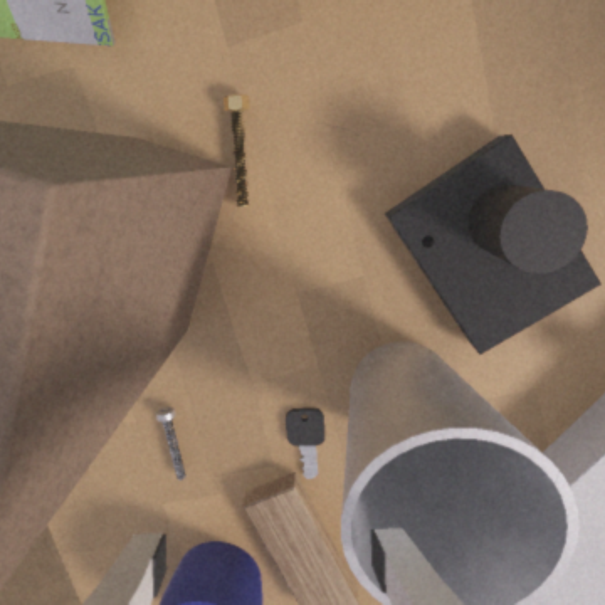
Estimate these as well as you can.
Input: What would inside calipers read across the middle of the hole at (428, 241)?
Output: ~0.5 centimetres
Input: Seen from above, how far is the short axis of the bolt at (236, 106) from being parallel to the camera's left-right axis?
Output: ~5°
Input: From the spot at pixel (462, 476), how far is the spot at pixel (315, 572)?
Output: ~10.1 centimetres
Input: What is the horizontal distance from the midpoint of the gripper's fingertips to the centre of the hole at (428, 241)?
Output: ~9.9 centimetres
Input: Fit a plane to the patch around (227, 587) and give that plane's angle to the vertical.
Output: ~4°
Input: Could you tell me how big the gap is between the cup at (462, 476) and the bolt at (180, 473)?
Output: ~8.5 centimetres
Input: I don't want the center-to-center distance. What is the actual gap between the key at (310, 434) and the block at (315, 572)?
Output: ~0.3 centimetres
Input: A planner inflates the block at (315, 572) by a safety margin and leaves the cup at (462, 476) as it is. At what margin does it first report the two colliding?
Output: ~4.3 centimetres
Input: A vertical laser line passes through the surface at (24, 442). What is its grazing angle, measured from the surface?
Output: ~0°
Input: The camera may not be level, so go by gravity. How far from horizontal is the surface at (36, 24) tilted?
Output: ~44°
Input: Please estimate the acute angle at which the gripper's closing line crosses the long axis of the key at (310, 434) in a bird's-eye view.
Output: ~86°
